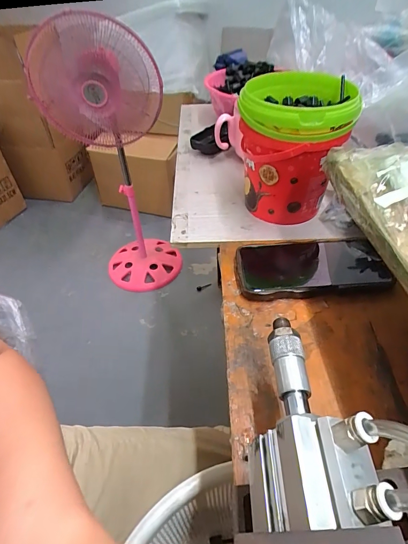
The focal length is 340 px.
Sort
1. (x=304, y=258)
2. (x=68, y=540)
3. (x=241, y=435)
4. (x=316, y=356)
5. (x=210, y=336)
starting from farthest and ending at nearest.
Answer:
(x=210, y=336) → (x=304, y=258) → (x=316, y=356) → (x=241, y=435) → (x=68, y=540)

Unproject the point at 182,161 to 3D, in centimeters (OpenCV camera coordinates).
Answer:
(-3.7, -19.0, 58.6)

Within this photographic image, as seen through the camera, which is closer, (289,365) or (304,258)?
(289,365)

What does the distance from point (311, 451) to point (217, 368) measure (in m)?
1.015

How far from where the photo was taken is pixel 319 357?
31.7 cm

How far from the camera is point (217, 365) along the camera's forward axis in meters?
1.165

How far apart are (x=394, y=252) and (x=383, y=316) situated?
141 mm

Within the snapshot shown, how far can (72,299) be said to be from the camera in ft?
4.491

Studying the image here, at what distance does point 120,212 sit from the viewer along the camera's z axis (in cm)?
172.7

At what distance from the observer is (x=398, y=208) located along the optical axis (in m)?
0.246

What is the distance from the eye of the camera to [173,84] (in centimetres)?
144.6

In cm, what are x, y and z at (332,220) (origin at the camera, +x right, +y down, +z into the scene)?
(17.6, -7.0, 46.3)

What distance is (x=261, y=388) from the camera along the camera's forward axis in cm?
29.5

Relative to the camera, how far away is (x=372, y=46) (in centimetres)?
46.2

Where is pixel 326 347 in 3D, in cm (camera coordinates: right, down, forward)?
(11.8, 7.3, 32.4)

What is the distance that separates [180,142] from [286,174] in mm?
289

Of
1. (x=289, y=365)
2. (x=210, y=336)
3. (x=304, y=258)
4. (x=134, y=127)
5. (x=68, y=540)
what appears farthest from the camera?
(x=210, y=336)

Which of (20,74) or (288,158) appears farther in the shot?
(20,74)

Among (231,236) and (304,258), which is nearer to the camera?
(231,236)

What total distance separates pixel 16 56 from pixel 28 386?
5.424 feet

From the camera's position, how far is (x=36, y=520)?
0.168 meters

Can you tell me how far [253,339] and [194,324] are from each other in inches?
34.08

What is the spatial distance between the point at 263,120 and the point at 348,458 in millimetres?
321
